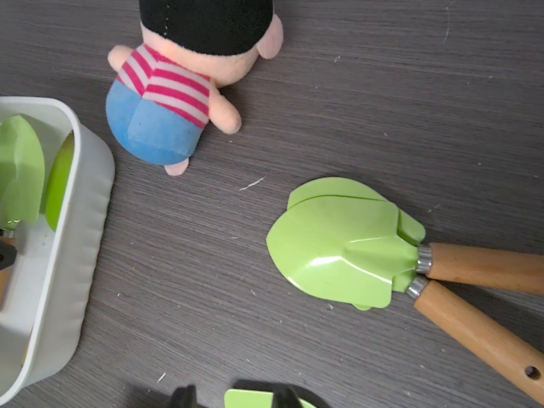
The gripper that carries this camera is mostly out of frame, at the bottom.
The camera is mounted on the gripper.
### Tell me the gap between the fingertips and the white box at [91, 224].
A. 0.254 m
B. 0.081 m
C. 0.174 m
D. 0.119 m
A.

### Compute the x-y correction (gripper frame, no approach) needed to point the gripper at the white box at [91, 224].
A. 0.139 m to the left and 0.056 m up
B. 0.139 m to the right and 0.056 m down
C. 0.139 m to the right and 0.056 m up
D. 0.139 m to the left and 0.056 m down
D.

